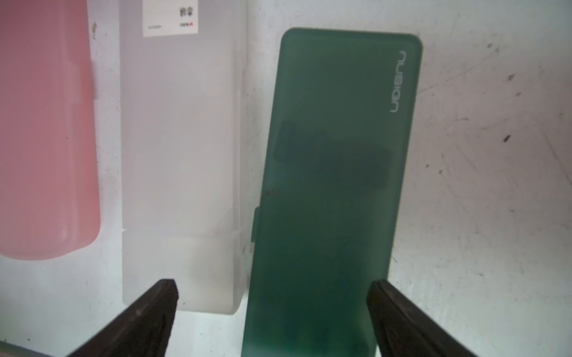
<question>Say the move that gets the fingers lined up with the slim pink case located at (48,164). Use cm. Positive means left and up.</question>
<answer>[16.2, 3.4]</answer>
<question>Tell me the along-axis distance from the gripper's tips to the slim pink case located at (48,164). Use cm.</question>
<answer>6.5</answer>
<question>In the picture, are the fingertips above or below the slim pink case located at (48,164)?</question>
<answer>below</answer>
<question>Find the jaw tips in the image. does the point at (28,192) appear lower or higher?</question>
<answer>higher</answer>
